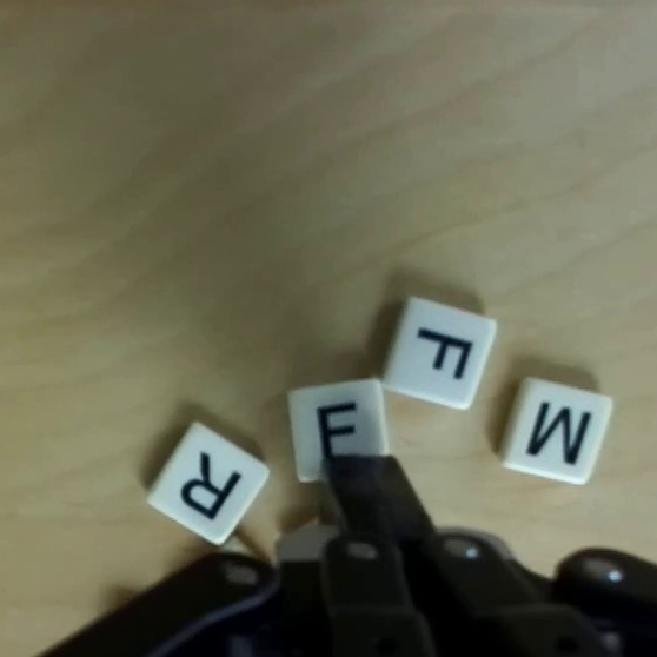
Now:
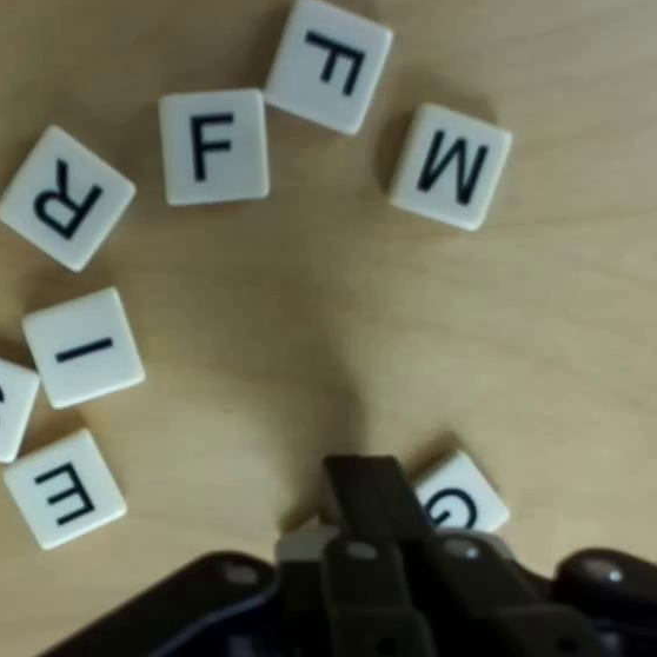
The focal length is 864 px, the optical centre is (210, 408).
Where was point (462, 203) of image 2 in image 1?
[569, 462]
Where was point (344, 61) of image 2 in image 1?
[454, 351]
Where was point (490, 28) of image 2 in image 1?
[586, 305]
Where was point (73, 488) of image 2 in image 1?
out of view
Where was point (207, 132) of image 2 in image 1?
[333, 419]
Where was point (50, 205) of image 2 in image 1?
[194, 491]
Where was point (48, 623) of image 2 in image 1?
out of view
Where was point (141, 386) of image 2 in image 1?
hidden
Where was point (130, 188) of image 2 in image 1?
[265, 472]
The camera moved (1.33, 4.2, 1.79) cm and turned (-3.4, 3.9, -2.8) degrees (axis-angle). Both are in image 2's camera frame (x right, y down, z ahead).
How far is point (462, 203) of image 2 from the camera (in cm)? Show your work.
Same point in image 1: (569, 462)
Lens distortion: small
Corrected for the turn = (569, 462) rotated by (3.4, -3.9, 2.8) degrees = (499, 426)
Parallax in y = 426 - 203 = 223 px
Pixels from centre = 426 - 408 = 18 px
Depth = (focal length · move down - pixels from centre · move ahead) / parallax = (864 · 4.2 - 18 · 1.79) / 223 = (3628.8 - 32.22) / 223 = 3596.58 / 223 = 16.1 cm
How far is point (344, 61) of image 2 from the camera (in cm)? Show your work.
Same point in image 1: (454, 351)
Lens distortion: small
Corrected for the turn = (454, 351) rotated by (3.4, -3.9, 2.8) degrees = (396, 311)
Parallax in y = 311 - 61 = 250 px
Pixels from centre = 311 - 408 = -97 px
Depth = (focal length · move down - pixels from centre · move ahead) / parallax = (864 · 4.2 - (-97) · 1.79) / 250 = (3628.8 - (-173.63)) / 250 = 3802.43 / 250 = 15.2 cm
